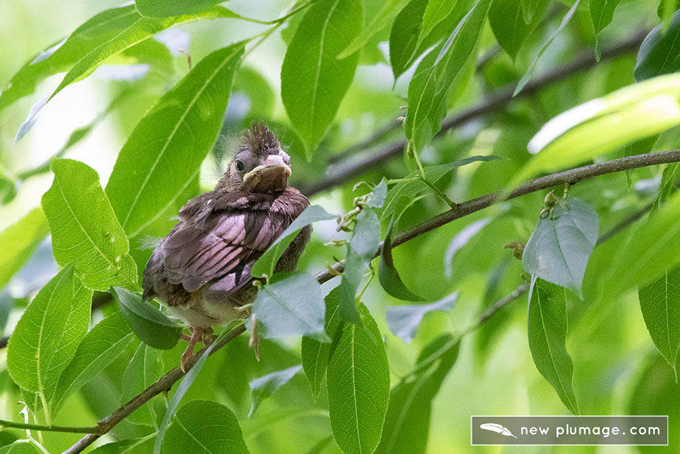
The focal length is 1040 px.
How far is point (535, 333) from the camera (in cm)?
36.3
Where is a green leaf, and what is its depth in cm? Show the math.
Position in the image: (171, 144)
Edges: (126, 232), (234, 44)
Span in pixels = √((234 - 126)² + (232 - 44)²) = 217 px
Physical span ≈ 8.2 cm
Distance = focal length · physical span / span in pixels = 1040 · 8.2 / 217 = 39.3 cm
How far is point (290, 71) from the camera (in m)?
0.404
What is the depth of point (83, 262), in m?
0.369
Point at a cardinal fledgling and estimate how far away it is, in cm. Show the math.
Position in the image: (228, 238)
Edges: (183, 369), (281, 148)
Span in pixels = √((281 - 183)² + (369 - 148)²) = 242 px
Physical span ≈ 9.7 cm
Distance = focal length · physical span / span in pixels = 1040 · 9.7 / 242 = 41.7 cm
